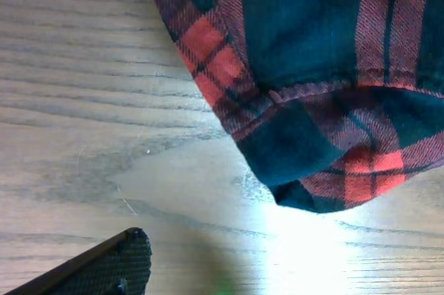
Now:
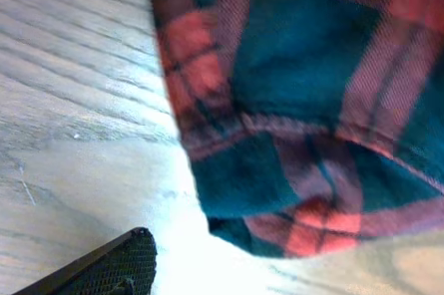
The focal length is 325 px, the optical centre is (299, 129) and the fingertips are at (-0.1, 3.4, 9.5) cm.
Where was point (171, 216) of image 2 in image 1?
[244, 200]
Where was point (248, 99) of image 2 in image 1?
[270, 77]
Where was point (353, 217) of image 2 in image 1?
[395, 154]
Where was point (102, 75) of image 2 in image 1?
[150, 95]
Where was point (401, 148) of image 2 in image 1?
[422, 78]
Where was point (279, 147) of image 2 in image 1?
[310, 111]
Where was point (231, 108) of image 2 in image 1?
[257, 89]
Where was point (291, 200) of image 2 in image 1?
[335, 155]
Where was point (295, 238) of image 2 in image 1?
[351, 188]
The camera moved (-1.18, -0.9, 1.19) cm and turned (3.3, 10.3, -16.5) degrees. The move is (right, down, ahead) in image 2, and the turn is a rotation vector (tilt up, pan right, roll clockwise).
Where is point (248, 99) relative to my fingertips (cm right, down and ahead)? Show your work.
Same point in image 1: (270, 77)
Lens distortion: small
Corrected for the turn = (270, 77) rotated by (-3.3, -10.3, 16.5) degrees = (225, 80)
Disparity in x = 225 − 248 = -23 px
Pixels from centre = 225 − 299 = -74 px
Depth = (focal length × move right − pixels from centre × move ahead) ÷ disparity = (325 × (-1.18) − (-74) × 1.19) ÷ (-23) = (-383.5 − (-88.06)) ÷ (-23) = -295.44 ÷ (-23) = 12.8 cm
Right of the camera = (x − centre x) × depth ÷ focal length = (248 − 299) × 12.8 ÷ 325 = -2.0 cm
Down from the camera = (y − centre y) × depth ÷ focal length = (99 − 129) × 12.8 ÷ 325 = -1.2 cm
From the fingertips = (right, down, depth) − fingertips = (-2.0, -1.2, 12.8) − (-0.1, 3.4, 9.5) = (-1.9, -4.6, 3.3) cm
Between the fingers? no
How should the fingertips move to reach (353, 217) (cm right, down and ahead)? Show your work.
Same point in image 1: (395, 154)
Lens distortion: small
Corrected for the turn = (395, 154) rotated by (-3.3, -10.3, 16.5) degrees = (322, 189)
Disparity in x = 322 − 353 = -31 px
Pixels from centre = 322 − 299 = 23 px
Depth = (focal length × move right − pixels from centre × move ahead) ÷ disparity = (325 × (-1.18) − 23 × 1.19) ÷ (-31) = (-383.5 − 27.37) ÷ (-31) = -410.87 ÷ (-31) = 13.3 cm
Right of the camera = (x − centre x) × depth ÷ focal length = (353 − 299) × 13.3 ÷ 325 = 2.2 cm
Down from the camera = (y − centre y) × depth ÷ focal length = (217 − 129) × 13.3 ÷ 325 = 3.6 cm
From the fingertips = (right, down, depth) − fingertips = (2.2, 3.6, 13.3) − (-0.1, 3.4, 9.5) = (2.3, 0.2, 3.8) cm
Between the fingers? no
